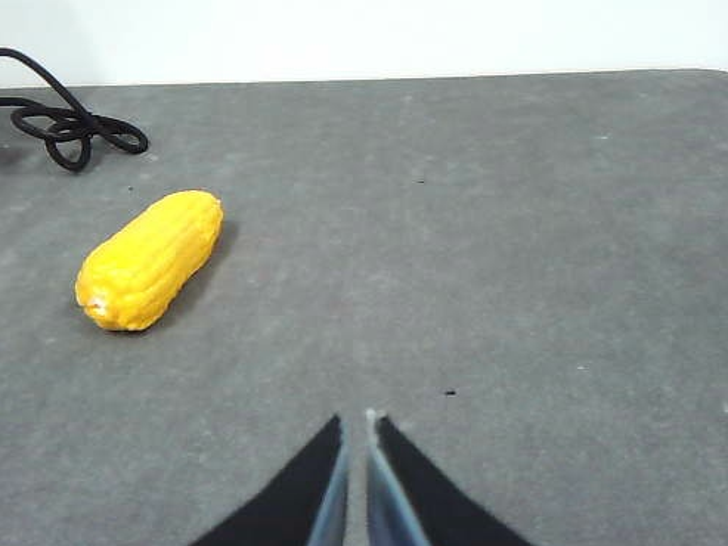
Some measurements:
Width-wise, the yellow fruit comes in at 44mm.
